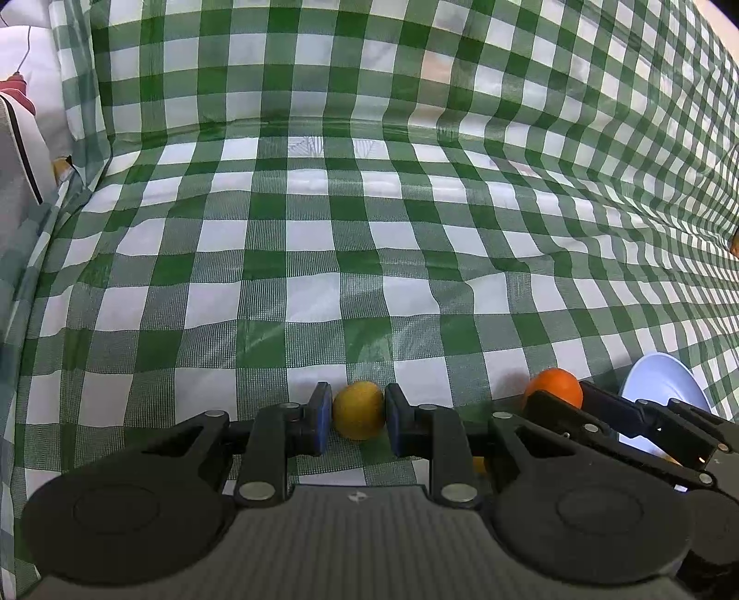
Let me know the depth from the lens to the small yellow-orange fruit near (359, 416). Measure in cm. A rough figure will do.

14cm

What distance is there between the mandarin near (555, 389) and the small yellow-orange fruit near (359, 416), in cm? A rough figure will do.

11cm

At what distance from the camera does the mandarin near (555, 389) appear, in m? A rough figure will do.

0.17m

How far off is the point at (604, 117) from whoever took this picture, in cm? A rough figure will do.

32cm

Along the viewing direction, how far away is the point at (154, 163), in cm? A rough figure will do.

25cm

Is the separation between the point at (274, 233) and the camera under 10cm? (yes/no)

no

